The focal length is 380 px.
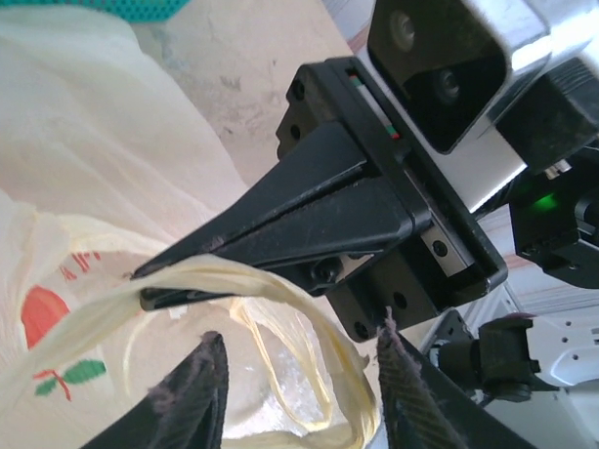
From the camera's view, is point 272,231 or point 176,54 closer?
point 272,231

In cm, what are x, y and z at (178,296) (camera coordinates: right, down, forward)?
(-3.6, 2.1, 11.2)

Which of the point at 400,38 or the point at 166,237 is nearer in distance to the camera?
the point at 400,38

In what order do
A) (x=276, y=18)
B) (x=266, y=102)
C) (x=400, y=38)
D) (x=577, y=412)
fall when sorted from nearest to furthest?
(x=400, y=38)
(x=266, y=102)
(x=276, y=18)
(x=577, y=412)

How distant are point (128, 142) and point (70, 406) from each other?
23.0cm

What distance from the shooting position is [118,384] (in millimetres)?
299

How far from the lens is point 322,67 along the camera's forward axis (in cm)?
13.7

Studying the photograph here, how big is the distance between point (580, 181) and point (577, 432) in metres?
0.77

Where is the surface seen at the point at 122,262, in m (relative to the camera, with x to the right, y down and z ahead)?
(-0.151, 0.032, 0.324)

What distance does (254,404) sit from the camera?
1.185ft

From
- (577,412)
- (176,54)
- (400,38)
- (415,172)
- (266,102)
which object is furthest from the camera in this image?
(577,412)

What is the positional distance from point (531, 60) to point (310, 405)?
395mm

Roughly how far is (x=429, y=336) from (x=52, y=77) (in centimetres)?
55.3

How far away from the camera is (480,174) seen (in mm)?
122

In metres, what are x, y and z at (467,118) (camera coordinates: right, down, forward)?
(0.040, -0.025, 0.090)

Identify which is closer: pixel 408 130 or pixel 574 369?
pixel 408 130

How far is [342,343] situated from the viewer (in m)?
0.12

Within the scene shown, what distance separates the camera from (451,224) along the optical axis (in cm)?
12.8

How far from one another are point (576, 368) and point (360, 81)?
41.3 cm

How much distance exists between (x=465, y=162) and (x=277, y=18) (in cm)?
56.8

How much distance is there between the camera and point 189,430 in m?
0.07

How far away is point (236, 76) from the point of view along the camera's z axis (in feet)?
1.62

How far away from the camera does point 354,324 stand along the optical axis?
16.1 cm
